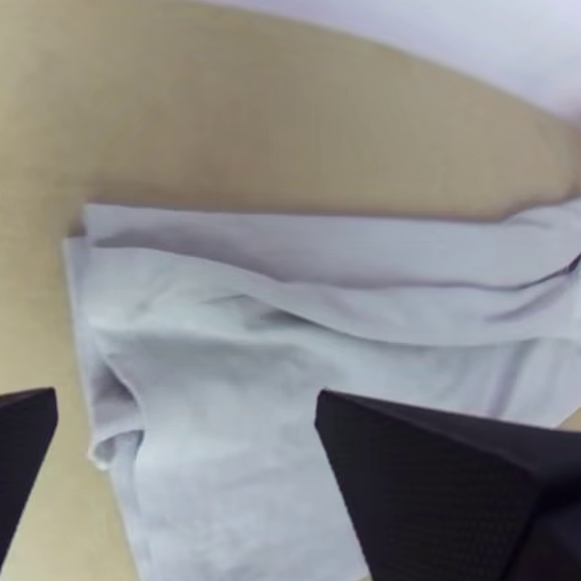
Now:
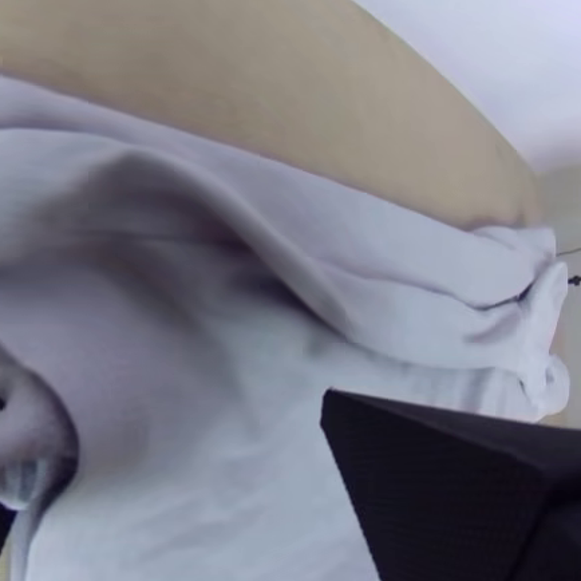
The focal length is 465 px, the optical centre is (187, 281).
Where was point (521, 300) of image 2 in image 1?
[571, 271]
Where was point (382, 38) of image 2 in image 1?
[395, 64]
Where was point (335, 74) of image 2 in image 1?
[351, 118]
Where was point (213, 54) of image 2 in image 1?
[246, 138]
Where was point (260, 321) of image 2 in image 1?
[302, 326]
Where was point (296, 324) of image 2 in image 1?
[331, 324]
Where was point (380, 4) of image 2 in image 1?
[394, 27]
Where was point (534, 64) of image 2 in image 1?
[553, 37]
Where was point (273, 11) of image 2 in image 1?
[290, 82]
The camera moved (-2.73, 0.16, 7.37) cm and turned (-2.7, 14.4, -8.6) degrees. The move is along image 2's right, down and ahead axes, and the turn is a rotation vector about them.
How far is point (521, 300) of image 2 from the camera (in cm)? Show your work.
In image 1: (571, 271)
Lens distortion: too large to triangulate
Estimated depth ≈ 32.0 cm
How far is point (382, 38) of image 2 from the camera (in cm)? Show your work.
In image 1: (395, 64)
Lens distortion: too large to triangulate
Estimated depth ≈ 27.9 cm
